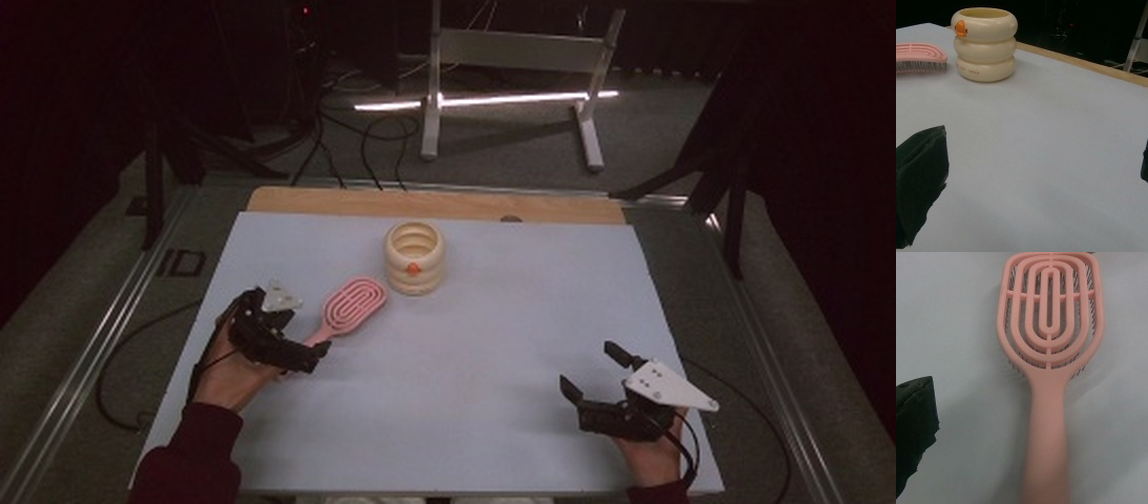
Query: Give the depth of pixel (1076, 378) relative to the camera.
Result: 17.2 centimeters
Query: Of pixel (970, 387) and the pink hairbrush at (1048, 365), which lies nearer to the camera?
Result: The pink hairbrush at (1048, 365)
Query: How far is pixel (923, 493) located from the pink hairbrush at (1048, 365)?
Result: 11.8 centimeters
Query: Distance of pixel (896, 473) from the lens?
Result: 6.6 centimeters
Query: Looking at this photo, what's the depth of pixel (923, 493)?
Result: 15.0 centimeters
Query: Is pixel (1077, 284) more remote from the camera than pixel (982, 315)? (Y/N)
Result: N
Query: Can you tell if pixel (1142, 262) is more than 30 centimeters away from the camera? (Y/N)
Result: N
